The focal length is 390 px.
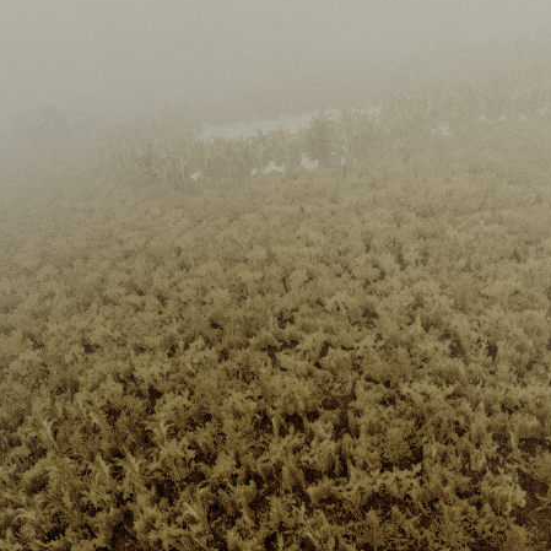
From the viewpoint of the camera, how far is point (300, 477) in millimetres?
5163

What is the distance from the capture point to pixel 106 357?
7.45 metres

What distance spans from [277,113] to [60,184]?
1652 centimetres

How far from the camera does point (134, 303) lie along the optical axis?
30.5ft

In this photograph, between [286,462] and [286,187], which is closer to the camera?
[286,462]

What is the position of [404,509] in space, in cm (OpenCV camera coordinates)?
(146, 268, 476)

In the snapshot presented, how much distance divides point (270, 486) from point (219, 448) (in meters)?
0.82

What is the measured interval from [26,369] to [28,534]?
3.53 m

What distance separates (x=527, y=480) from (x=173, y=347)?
19.4 feet

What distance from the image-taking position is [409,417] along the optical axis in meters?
5.60

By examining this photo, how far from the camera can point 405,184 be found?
11.9m

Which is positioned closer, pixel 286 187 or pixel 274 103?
pixel 286 187

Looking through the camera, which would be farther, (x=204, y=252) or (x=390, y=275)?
(x=204, y=252)

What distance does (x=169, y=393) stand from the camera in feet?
20.8

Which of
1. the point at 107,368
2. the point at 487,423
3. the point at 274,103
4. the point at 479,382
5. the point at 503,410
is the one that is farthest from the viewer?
the point at 274,103

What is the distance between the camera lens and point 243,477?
5.19 meters

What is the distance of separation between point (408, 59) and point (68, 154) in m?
29.7

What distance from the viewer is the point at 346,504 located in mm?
4817

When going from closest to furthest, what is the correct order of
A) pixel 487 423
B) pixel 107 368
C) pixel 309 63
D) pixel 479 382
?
1. pixel 487 423
2. pixel 479 382
3. pixel 107 368
4. pixel 309 63

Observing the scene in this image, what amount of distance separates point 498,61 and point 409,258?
20.6m
